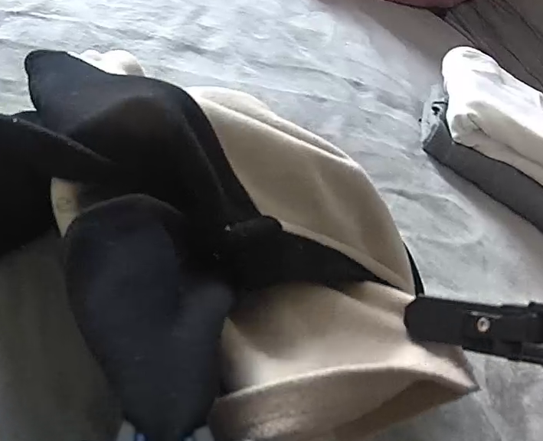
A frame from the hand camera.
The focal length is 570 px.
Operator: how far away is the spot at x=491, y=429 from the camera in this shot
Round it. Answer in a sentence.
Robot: The spot at x=491, y=429 lies at roughly 13 in from the camera.
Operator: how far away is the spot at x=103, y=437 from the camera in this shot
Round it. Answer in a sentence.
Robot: The spot at x=103, y=437 lies at roughly 9 in from the camera.
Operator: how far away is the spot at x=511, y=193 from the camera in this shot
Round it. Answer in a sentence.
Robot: The spot at x=511, y=193 lies at roughly 22 in from the camera.
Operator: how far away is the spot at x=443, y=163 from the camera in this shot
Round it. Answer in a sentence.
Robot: The spot at x=443, y=163 lies at roughly 23 in from the camera.
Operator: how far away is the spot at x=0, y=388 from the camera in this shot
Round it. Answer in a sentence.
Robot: The spot at x=0, y=388 lies at roughly 8 in from the camera.
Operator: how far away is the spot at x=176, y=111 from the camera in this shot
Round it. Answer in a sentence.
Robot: The spot at x=176, y=111 lies at roughly 8 in from the camera.
